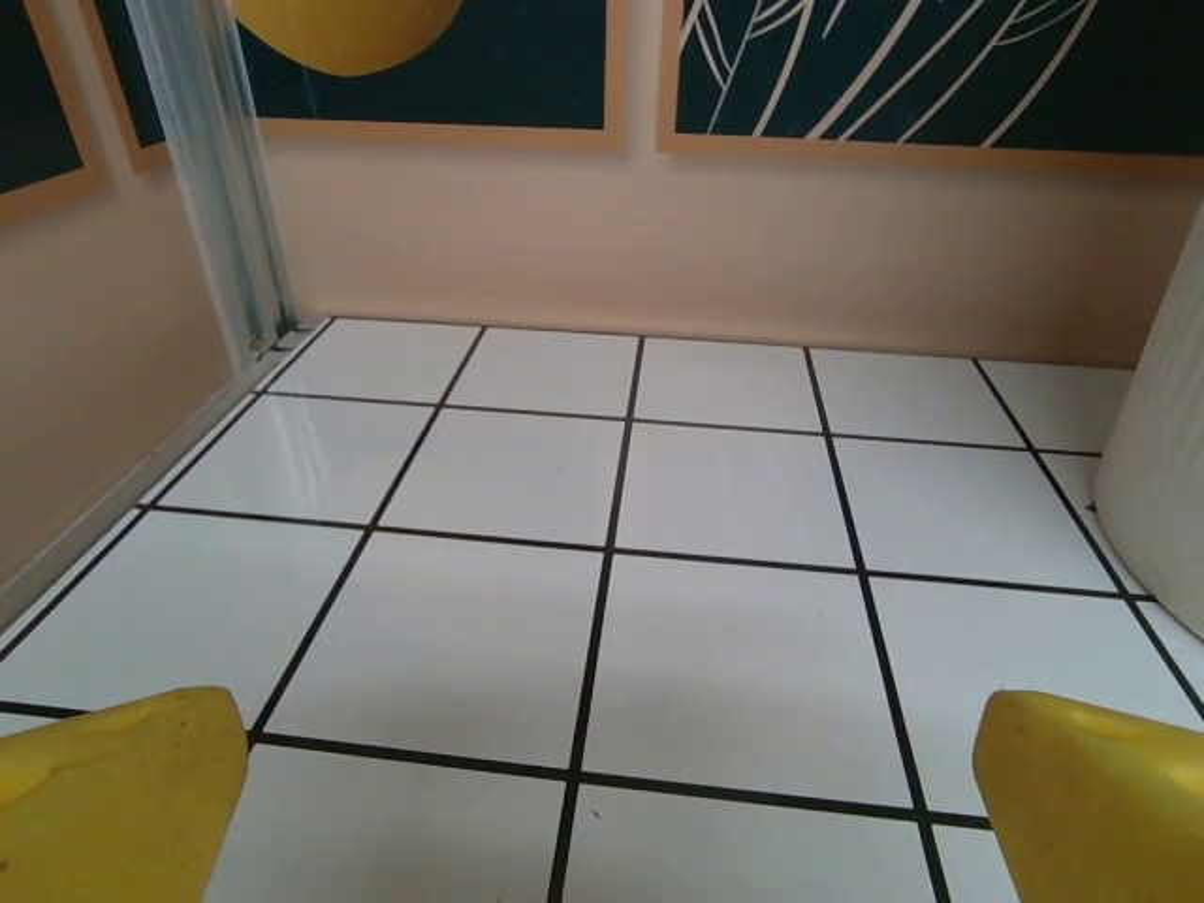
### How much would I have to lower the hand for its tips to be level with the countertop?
12 centimeters

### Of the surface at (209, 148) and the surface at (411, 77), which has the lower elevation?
The surface at (209, 148)

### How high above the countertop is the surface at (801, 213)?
7 centimeters

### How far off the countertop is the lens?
20 centimeters

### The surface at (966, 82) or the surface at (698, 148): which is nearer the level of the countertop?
The surface at (698, 148)

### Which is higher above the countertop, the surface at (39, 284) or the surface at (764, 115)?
The surface at (764, 115)

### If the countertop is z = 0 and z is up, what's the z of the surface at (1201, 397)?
8 centimeters

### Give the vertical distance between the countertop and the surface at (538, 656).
0 centimeters

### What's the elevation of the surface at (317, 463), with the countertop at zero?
0 centimeters

